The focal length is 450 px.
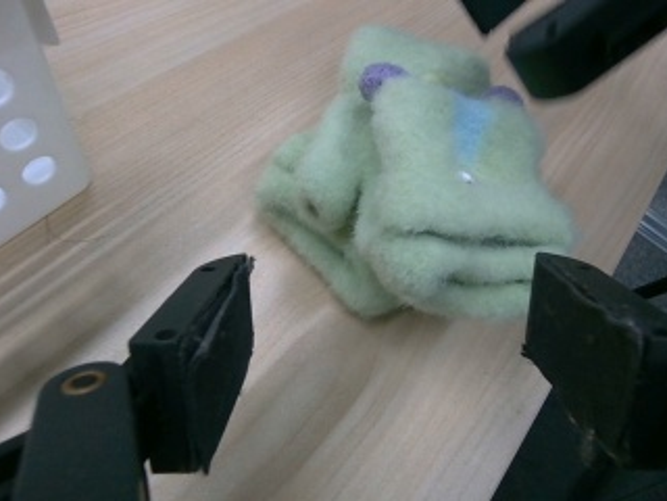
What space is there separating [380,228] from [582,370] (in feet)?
0.192

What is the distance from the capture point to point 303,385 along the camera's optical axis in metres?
0.136

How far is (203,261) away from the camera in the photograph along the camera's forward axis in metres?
0.149

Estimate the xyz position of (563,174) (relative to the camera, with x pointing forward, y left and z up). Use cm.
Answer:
(20.2, -10.6, 3.5)

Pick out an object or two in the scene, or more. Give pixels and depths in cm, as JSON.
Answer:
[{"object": "green fuzzy mittens", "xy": [426, 199], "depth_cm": 11.3}]

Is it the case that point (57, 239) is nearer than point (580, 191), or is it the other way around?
point (57, 239)

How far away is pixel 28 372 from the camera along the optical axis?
0.124 m

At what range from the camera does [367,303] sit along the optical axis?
0.142 m

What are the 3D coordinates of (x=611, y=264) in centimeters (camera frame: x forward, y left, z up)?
(18.1, -11.5, -0.6)

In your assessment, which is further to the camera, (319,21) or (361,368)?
(319,21)

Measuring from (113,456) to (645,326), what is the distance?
7.3cm

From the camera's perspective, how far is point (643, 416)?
64 mm

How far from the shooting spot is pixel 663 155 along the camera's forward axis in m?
0.223

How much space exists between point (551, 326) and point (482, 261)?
3.8 centimetres

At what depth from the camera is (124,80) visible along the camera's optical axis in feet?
0.586

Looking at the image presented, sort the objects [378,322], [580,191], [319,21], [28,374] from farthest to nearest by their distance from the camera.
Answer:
[319,21] > [580,191] > [378,322] > [28,374]

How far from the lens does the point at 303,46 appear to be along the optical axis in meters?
0.209
